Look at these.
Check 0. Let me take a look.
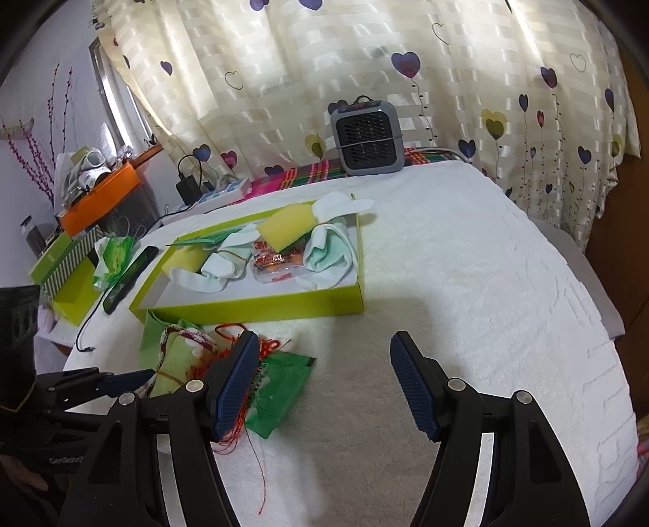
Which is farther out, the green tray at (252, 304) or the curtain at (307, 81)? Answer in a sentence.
Comparing the green tray at (252, 304) with the curtain at (307, 81), the object at greater depth is the curtain.

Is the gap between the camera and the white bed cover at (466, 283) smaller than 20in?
yep

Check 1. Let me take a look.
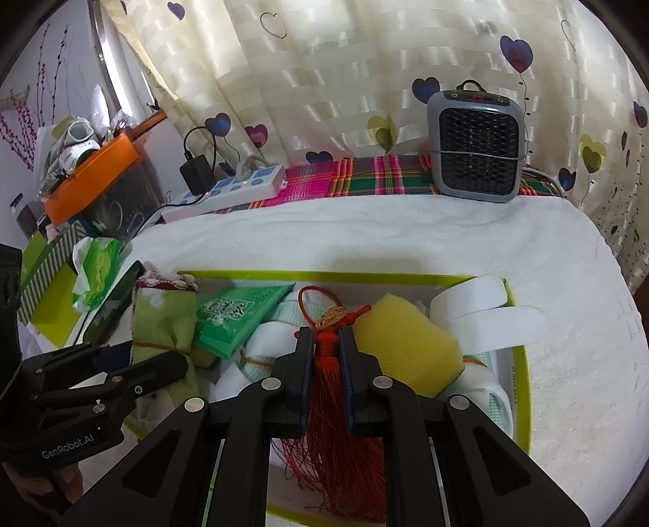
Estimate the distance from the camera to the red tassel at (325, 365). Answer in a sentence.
From the lens, the red tassel at (325, 365) is about 4.2in away.

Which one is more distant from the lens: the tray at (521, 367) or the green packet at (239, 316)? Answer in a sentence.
Seen from the camera, of the tray at (521, 367) and the green packet at (239, 316) the further one is the green packet.

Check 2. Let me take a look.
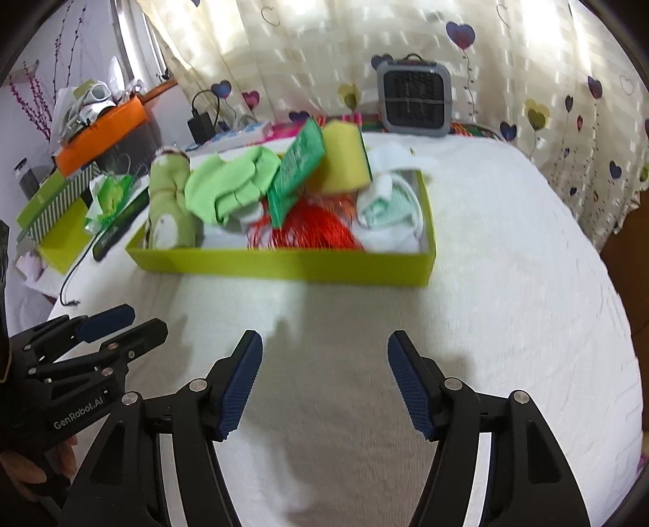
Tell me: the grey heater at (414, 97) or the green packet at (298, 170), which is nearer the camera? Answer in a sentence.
In the comparison between the grey heater at (414, 97) and the green packet at (298, 170), the closer to the camera is the green packet.

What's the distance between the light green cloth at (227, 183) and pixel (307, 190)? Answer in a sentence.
The distance from the light green cloth at (227, 183) to pixel (307, 190) is 2.7in.

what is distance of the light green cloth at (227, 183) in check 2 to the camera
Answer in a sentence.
The camera is separated from the light green cloth at (227, 183) in check 2 by 7.3in.

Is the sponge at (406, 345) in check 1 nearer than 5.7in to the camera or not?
yep

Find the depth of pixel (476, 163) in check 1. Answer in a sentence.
The distance from the camera to pixel (476, 163) in check 1 comes out to 8.7in.

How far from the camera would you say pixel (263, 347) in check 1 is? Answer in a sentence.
The depth of pixel (263, 347) in check 1 is 5.4in.

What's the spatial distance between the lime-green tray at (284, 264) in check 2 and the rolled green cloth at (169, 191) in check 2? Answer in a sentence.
The straight-line distance between the lime-green tray at (284, 264) in check 2 and the rolled green cloth at (169, 191) in check 2 is 5.5in.

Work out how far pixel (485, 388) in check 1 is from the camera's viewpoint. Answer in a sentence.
Pixel (485, 388) in check 1 appears at a camera distance of 3.4in.

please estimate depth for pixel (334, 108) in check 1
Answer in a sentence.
The camera sees pixel (334, 108) in check 1 at a depth of 13.1in.

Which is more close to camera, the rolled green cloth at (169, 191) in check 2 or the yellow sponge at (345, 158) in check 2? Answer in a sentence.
From the camera's viewpoint, the closer of the rolled green cloth at (169, 191) in check 2 and the yellow sponge at (345, 158) in check 2 is the yellow sponge.

